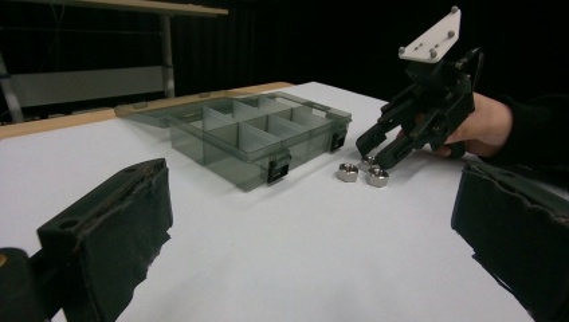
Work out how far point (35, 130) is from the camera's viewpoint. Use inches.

15.0 in.

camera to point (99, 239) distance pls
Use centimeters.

6.2 cm.

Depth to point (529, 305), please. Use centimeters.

6.8 cm.

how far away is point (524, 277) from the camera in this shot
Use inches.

2.7 in.

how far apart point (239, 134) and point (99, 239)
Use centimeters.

26.6 cm.

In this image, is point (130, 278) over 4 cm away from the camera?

Yes.

